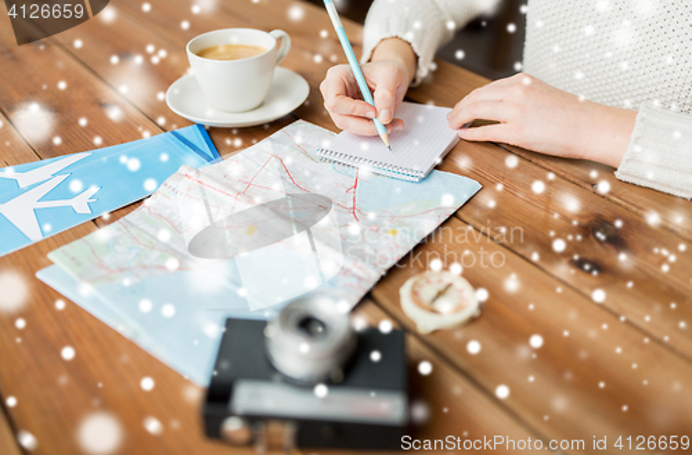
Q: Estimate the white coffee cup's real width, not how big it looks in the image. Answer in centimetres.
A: 8.6 cm
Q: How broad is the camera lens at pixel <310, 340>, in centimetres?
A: 5.3 cm
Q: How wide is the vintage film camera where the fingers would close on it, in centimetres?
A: 11.6 cm
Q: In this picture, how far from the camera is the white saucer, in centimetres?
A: 69.7 cm
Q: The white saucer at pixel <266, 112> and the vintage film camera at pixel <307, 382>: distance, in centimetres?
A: 38.1 cm
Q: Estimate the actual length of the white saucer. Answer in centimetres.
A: 15.2 cm
